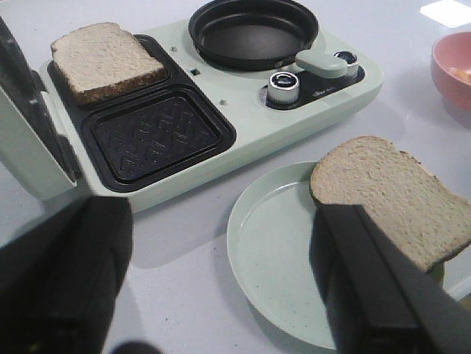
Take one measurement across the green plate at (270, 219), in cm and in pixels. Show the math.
Actual size ≈ 15.0 cm
Opposite edges: (267, 173), (284, 330)
Size in pixels = √((284 − 267)² + (330 − 173)²) = 158 px
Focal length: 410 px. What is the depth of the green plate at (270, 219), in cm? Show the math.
Distance from the camera = focal length × actual size ÷ size in pixels = 410 × 15.0 ÷ 158 = 38.9 cm
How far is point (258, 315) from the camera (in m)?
0.34
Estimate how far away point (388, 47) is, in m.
0.63
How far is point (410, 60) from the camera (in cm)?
60.2
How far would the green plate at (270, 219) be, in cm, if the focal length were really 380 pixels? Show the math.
Distance from the camera = focal length × actual size ÷ size in pixels = 380 × 15.0 ÷ 158 = 36.1 cm
